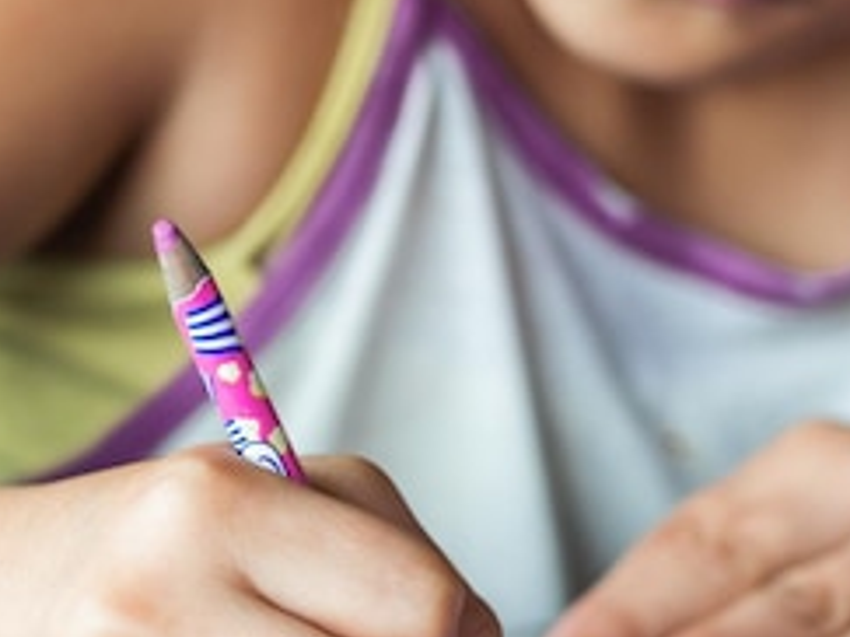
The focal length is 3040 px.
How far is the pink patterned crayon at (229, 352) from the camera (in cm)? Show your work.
Edge pixels: (160, 220), (274, 474)
Actual span ≈ 4.9 cm
Apparent span = √((274 − 160)² + (474 − 220)²) = 278 px
Distance from the camera = focal length × actual span ÷ apparent span = 3040 × 4.9 ÷ 278 = 53.6 cm
